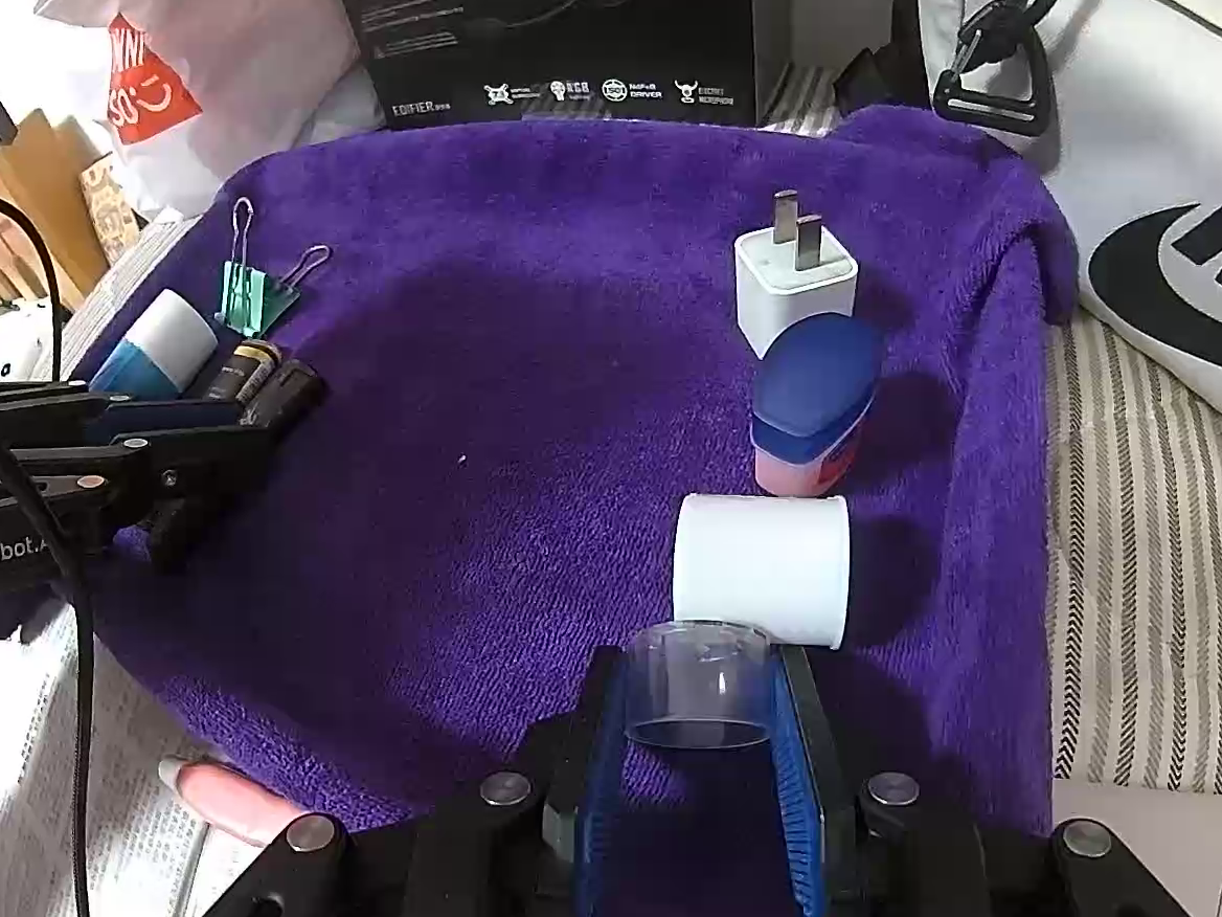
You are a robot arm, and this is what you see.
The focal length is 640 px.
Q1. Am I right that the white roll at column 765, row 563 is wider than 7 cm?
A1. no

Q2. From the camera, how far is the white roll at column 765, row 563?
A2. 11 cm

